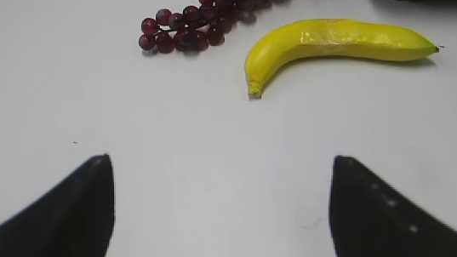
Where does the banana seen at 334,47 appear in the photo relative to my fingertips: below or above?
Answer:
In the photo, the banana seen at 334,47 is above the fingertips.
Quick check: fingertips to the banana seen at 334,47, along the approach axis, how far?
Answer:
Along where the gripper points, the separation between its tips and the banana seen at 334,47 is 28.8 cm.
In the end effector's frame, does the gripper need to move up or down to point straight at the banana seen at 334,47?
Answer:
To aim directly at the banana seen at 334,47, the end effector must shift, in its own frame, down.
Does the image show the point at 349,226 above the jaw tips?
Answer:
No.
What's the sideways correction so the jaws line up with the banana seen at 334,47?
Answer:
Compared with the fingertips, the banana seen at 334,47 sits off to the side by 11.6 cm right.
